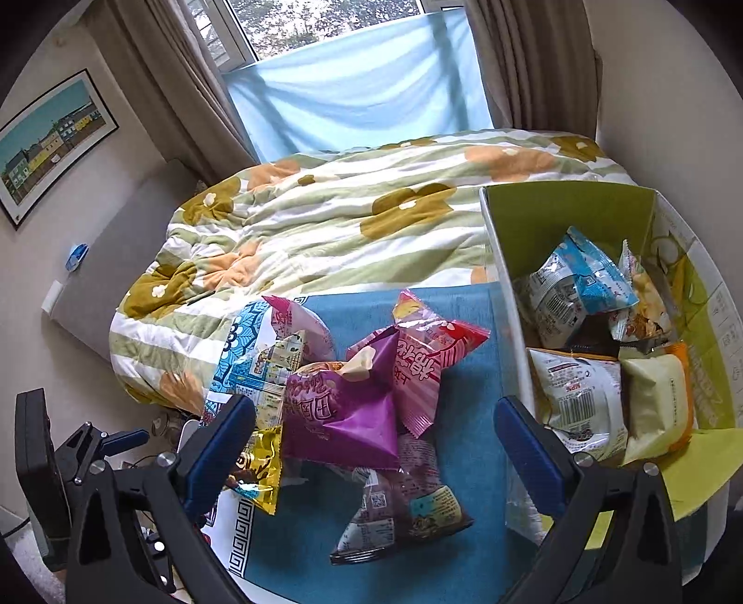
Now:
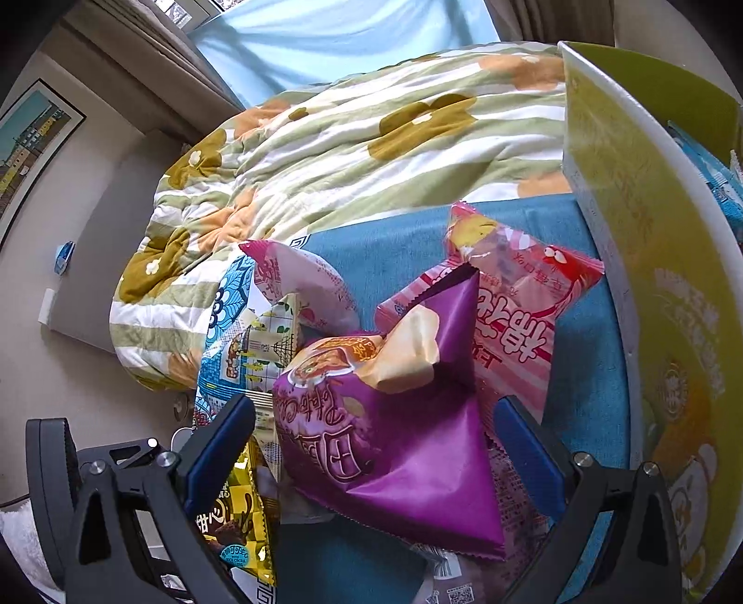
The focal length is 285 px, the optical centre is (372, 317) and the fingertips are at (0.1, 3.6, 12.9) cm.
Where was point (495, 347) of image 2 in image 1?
[407, 372]
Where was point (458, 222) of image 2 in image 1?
[400, 303]
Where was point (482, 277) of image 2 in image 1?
[402, 334]
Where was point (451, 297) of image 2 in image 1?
[383, 342]
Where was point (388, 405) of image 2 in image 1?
[346, 386]
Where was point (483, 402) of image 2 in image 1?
[398, 400]
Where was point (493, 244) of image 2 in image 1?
[413, 318]
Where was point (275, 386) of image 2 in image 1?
[288, 379]
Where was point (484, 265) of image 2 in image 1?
[405, 328]
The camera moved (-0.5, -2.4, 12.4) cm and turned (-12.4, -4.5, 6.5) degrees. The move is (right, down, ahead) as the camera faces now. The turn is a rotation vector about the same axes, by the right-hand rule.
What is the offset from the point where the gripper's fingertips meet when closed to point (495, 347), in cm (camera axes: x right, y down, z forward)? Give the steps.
In image 1: (407, 372)
Lens distortion: too large to triangulate
Estimated depth ≈ 12.3 cm
Right of the camera ≈ 5.7 cm
Down from the camera ≈ 1.4 cm
Offset = (right, down, depth) - fingertips = (5.7, 1.4, 12.3) - (0.1, 3.6, 12.9) = (5.6, -2.2, -0.6) cm
Would the fingertips close on that exact spot? no
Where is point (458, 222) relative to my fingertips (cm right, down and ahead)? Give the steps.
In image 1: (400, 303)
Lens distortion: too large to triangulate
Estimated depth ≈ 15.2 cm
Right of the camera ≈ 4.9 cm
Down from the camera ≈ -5.4 cm
Offset = (right, down, depth) - fingertips = (4.9, -5.4, 15.2) - (0.1, 3.6, 12.9) = (4.8, -9.0, 2.3) cm
Would the fingertips close on that exact spot? no
